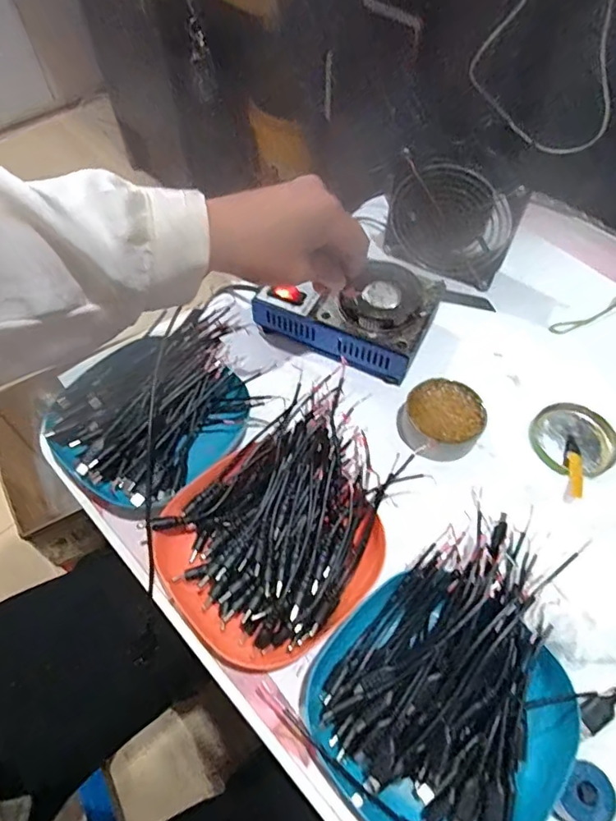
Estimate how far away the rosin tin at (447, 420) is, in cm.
42.5
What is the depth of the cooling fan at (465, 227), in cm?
52.3
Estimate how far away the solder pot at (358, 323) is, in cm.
46.9
